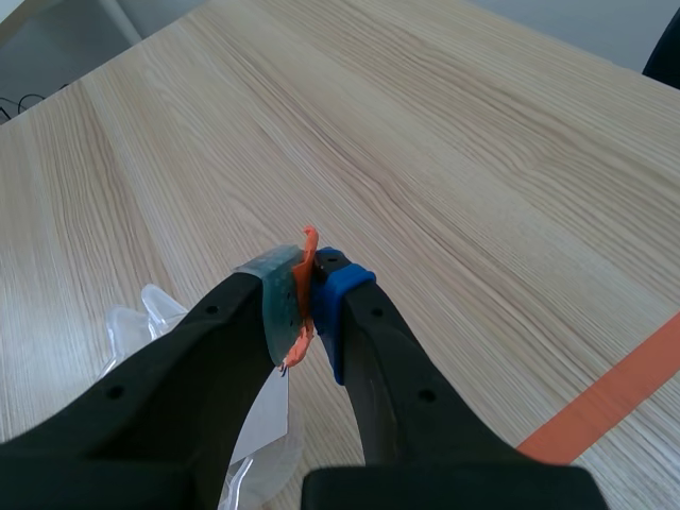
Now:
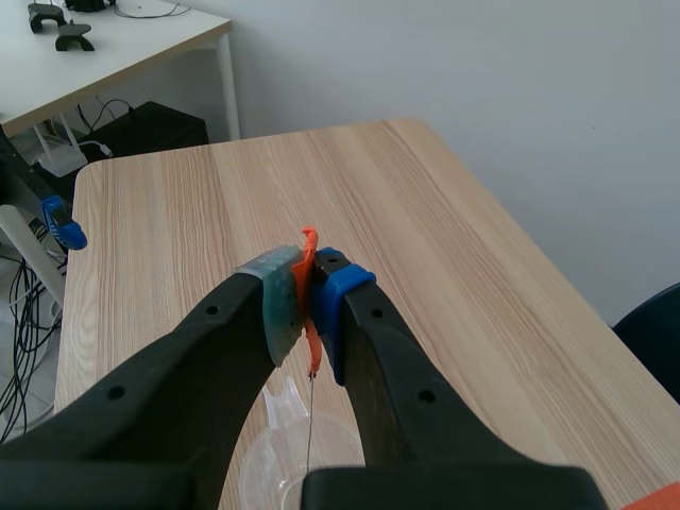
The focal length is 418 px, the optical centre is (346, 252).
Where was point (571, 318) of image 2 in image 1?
[568, 86]
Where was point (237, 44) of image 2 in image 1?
out of view
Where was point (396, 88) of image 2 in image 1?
out of view
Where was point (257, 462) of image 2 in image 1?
hidden
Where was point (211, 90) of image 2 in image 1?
[114, 43]
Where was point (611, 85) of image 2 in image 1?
out of view
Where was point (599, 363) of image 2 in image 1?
[625, 126]
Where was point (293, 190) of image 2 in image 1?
[180, 86]
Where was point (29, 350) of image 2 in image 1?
hidden
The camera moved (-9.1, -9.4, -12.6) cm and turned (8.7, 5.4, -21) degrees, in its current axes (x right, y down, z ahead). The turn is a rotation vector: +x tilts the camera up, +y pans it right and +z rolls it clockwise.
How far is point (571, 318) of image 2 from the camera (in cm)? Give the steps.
Match in image 1: (568, 86)
Lens distortion: small
With the camera's turn undone = (568, 86) rotated by (-8.7, -5.4, 21) degrees = (544, 236)
Parallax in y = 236 - 318 = -82 px
Pixels from centre = 236 - 252 = -16 px
Depth = (focal length · move down - pixels from centre · move ahead) / parallax = (418 · (-9.4) - (-16) · (-12.6)) / (-82) = (-3929.2 - 201.6) / (-82) = -4130.8 / (-82) = 50.4 cm
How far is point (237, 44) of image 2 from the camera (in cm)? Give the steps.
Match in image 1: out of view, so can't triangulate
Depth ≈ 109.3 cm
